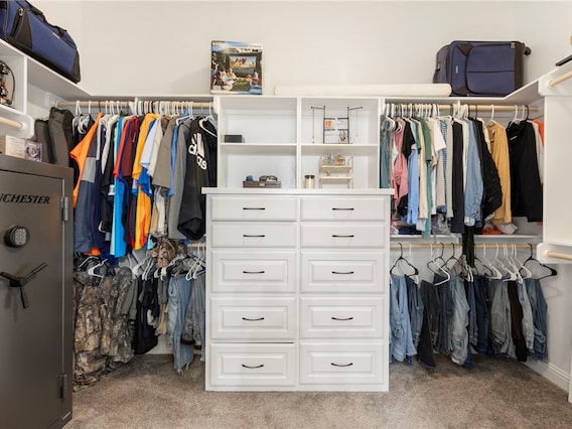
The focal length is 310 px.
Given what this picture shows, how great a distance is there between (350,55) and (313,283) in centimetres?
192

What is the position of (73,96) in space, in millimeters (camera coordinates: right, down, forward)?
(-1574, -878, 2369)

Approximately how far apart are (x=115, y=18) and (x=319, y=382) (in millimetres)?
3193

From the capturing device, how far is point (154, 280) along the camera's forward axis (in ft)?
7.43

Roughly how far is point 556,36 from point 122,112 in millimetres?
3207

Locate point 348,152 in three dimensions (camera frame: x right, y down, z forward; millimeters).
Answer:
(505, -493, 2454)

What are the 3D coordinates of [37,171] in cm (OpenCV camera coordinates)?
(-98, -17, 127)

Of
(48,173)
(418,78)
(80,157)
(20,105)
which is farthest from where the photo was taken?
(418,78)

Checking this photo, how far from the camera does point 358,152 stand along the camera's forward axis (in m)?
2.46

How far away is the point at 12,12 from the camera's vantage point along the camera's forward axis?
5.46 feet

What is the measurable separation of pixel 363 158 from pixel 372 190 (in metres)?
0.73

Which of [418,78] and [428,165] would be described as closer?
[428,165]

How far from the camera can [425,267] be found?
2.51 metres

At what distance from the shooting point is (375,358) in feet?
6.31

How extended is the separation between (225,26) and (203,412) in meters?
2.82

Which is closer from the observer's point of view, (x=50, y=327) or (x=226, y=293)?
(x=50, y=327)

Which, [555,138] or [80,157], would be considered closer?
[555,138]

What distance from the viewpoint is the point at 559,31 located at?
2081 mm

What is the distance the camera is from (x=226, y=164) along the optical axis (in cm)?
250

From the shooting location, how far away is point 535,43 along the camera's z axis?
7.54 feet

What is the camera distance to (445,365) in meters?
2.28

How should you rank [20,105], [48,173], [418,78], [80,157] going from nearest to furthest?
[48,173] → [20,105] → [80,157] → [418,78]

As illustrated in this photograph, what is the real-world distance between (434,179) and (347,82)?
112cm
